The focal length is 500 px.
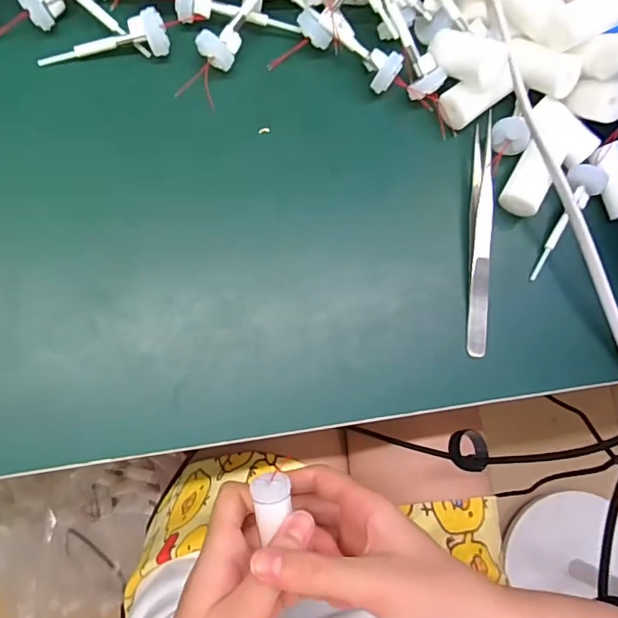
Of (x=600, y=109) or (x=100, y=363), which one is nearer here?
(x=100, y=363)

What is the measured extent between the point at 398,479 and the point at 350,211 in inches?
10.22

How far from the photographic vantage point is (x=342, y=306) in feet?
0.875

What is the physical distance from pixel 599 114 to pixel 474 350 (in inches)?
5.46

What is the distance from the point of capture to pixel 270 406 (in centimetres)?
25.4

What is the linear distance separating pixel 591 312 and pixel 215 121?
0.232m

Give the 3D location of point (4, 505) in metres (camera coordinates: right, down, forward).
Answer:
(-0.485, 0.314, 0.749)

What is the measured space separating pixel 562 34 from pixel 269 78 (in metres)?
0.156

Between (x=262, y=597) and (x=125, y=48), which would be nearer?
(x=262, y=597)

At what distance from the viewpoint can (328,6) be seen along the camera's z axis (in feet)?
0.901

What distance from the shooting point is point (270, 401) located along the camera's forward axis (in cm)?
25.4

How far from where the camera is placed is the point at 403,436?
0.453 m

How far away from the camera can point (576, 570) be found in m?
0.991

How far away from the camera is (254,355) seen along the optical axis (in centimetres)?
25.6

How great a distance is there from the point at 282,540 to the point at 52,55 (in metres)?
0.276

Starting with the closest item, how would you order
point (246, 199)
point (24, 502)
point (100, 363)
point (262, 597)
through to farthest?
1. point (262, 597)
2. point (100, 363)
3. point (246, 199)
4. point (24, 502)

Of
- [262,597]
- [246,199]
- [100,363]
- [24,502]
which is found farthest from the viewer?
[24,502]

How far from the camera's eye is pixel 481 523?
42.7cm

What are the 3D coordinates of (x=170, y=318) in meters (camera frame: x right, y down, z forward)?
(-0.072, 0.006, 0.252)

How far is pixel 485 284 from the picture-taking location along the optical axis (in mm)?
275

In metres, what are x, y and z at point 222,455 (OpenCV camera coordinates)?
(-0.085, 0.144, 0.472)

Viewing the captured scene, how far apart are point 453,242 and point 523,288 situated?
0.048 m

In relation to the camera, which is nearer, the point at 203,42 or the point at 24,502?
the point at 203,42
